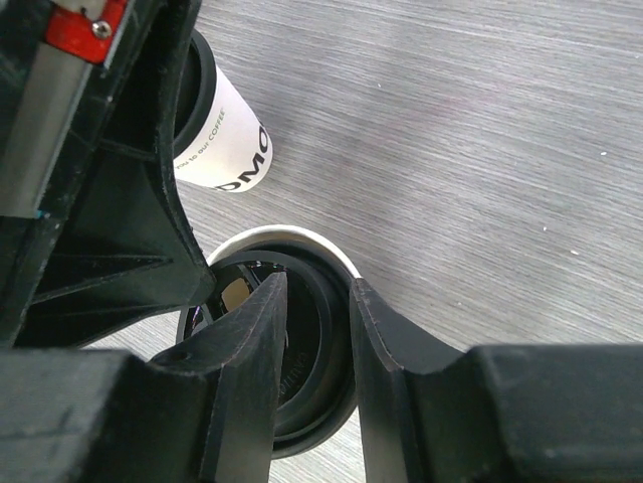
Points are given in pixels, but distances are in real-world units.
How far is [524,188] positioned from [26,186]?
262 millimetres

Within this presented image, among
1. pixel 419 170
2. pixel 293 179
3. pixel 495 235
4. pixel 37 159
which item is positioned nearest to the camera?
pixel 37 159

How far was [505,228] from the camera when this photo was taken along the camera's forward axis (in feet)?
0.83

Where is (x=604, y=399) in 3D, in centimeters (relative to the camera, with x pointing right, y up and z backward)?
(2.3, -1.3, -3.2)

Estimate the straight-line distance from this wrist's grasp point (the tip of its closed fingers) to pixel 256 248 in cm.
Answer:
4.1

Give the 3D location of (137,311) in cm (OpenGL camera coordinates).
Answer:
(-6.3, -2.4, -13.2)

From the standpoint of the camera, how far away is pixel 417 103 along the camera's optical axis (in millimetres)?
283

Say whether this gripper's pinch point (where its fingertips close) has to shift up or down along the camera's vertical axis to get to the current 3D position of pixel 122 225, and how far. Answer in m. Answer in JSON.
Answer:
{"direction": "up", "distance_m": 0.022}

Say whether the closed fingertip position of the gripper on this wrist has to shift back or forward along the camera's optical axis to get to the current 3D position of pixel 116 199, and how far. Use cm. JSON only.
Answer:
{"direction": "back", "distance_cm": 4.9}

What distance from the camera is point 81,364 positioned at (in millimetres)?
33

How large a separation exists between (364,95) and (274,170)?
89 millimetres

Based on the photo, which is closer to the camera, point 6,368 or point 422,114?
point 6,368

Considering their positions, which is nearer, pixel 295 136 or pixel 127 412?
pixel 127 412

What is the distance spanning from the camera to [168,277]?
0.14 metres

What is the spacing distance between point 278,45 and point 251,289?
24.7 cm

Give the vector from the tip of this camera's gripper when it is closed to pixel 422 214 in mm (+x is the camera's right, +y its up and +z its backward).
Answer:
(71, 36, -121)

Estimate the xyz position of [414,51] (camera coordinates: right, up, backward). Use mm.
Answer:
(68, 140, -289)

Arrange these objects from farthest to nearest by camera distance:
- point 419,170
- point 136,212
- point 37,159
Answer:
point 419,170 → point 136,212 → point 37,159

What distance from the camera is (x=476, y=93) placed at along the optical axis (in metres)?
0.27

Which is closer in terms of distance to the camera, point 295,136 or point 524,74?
point 524,74

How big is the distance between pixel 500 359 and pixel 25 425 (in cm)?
3.9

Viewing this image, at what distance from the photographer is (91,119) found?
0.06 m

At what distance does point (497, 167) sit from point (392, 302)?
0.373 ft

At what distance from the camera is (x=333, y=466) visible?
264 millimetres

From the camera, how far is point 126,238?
0.11 m

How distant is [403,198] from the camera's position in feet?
0.91

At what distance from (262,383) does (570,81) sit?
0.28m
